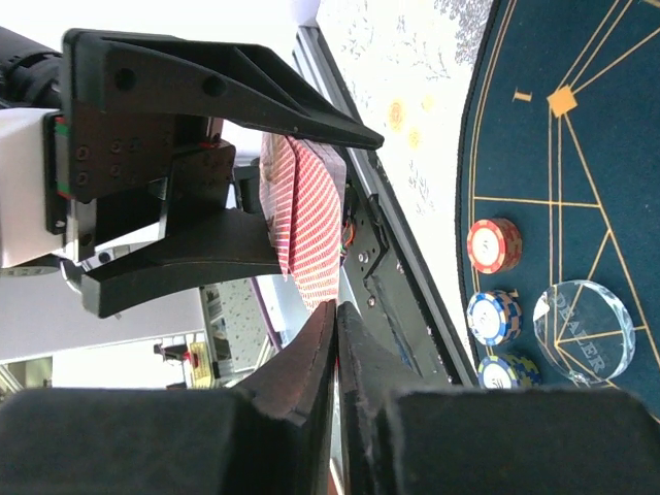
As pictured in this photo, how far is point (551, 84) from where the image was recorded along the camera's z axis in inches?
11.07

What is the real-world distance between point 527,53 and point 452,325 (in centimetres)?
24.0

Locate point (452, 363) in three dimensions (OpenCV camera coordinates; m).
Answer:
(0.117, 0.111, 0.423)

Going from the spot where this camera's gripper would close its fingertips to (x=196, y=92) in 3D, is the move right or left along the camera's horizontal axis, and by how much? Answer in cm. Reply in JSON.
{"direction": "left", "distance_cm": 5.2}

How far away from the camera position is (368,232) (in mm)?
522

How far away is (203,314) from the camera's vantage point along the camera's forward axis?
95.48 inches

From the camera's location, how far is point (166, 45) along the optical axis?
0.167 meters

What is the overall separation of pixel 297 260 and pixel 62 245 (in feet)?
0.325

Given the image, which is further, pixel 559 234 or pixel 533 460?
pixel 559 234

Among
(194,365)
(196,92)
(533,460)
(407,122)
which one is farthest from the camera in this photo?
(194,365)

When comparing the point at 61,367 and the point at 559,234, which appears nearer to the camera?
the point at 559,234

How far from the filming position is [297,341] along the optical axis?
102 mm

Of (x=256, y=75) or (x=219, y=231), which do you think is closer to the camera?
(x=256, y=75)

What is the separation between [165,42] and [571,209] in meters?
0.245

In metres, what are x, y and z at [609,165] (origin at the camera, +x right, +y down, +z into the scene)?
(0.160, -0.047, 0.250)

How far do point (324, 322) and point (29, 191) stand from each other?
0.127 metres

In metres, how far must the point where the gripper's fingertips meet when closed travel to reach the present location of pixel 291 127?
0.081

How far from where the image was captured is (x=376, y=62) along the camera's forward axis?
1.602 feet

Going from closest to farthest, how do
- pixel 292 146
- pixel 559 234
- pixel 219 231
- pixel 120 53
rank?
pixel 120 53 < pixel 292 146 < pixel 219 231 < pixel 559 234

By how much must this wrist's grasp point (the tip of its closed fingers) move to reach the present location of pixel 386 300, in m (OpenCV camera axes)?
(0.062, 0.041, 0.359)

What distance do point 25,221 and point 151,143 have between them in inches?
2.20

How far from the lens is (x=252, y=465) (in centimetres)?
3.5

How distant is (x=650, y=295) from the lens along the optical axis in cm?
23.5

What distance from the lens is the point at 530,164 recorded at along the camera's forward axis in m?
0.302

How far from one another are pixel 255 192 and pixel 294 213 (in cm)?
29.0

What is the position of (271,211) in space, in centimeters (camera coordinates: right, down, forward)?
(-3.0, -1.8, 23.3)

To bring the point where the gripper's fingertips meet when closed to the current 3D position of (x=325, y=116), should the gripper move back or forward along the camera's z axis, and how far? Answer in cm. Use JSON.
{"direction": "forward", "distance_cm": 5.5}
